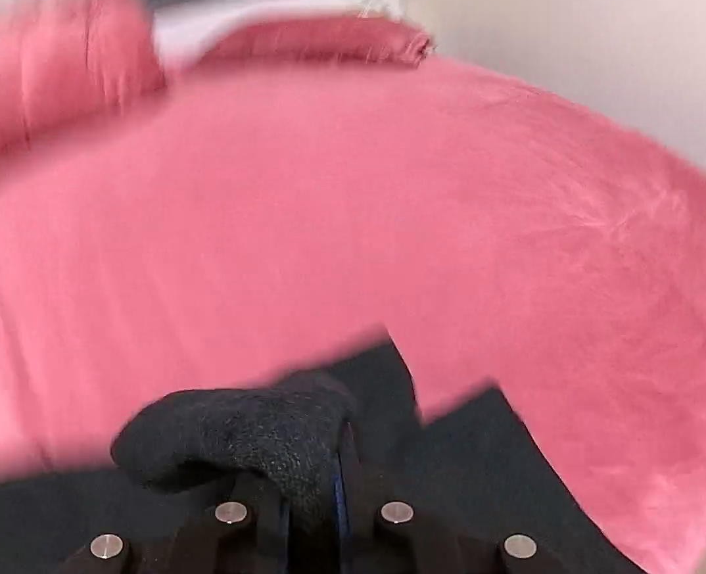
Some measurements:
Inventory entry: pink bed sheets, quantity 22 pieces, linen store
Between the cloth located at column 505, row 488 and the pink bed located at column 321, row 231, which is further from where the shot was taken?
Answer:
The pink bed.
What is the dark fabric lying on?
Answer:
The dark fabric is on the pink bedding.
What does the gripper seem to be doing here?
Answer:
It seems to be handling a piece of dark fabric over a pink bed.
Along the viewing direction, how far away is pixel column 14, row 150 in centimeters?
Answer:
64.6 cm.
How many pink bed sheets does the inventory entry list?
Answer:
The entry lists 22 pieces.
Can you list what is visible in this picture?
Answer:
Pink bedding, pink pillows, dark fabric, black gripper, pale wall
